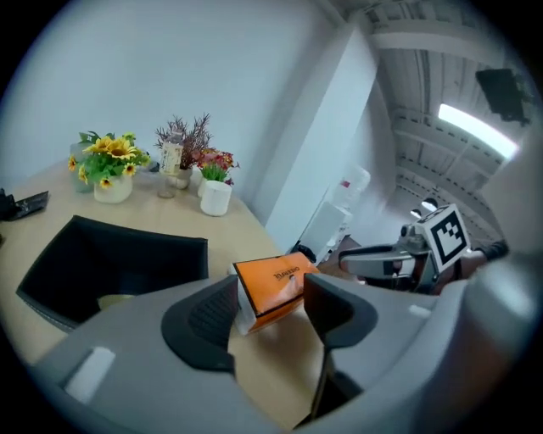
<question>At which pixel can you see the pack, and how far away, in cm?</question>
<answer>(269,289), 15.7 cm</answer>
